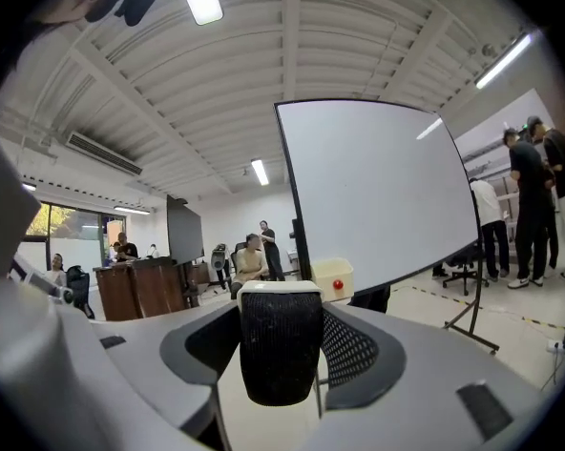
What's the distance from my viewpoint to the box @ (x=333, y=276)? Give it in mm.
398 millimeters.
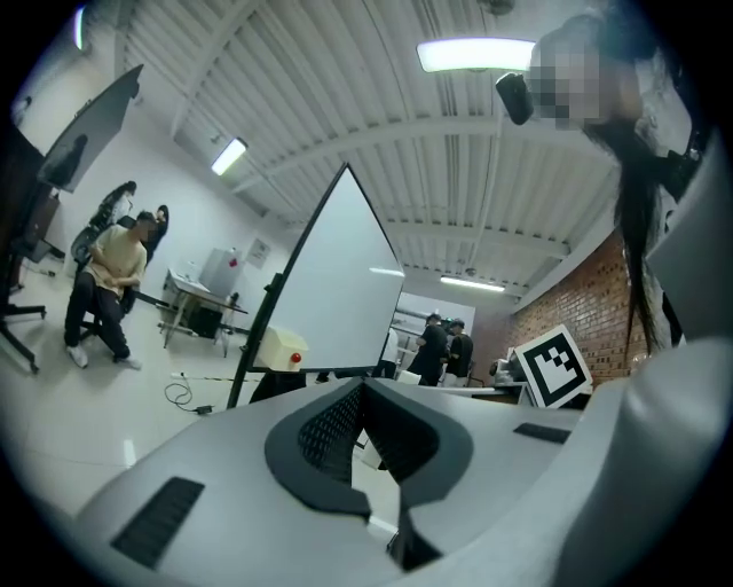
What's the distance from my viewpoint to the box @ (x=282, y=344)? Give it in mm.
462 millimeters.
